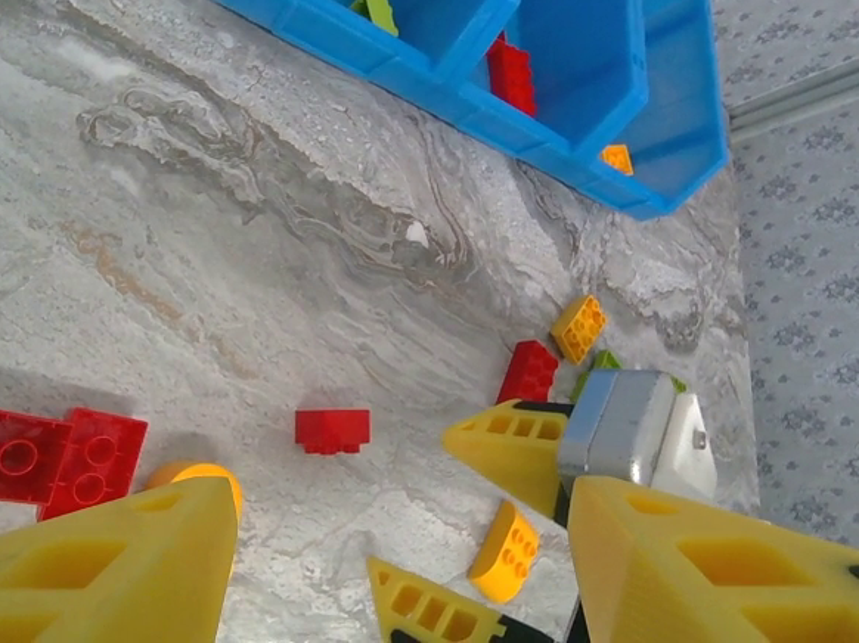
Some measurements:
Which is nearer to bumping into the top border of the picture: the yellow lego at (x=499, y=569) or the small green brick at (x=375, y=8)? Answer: the small green brick
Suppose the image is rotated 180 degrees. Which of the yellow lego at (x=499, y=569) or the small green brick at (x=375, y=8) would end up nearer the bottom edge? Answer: the small green brick
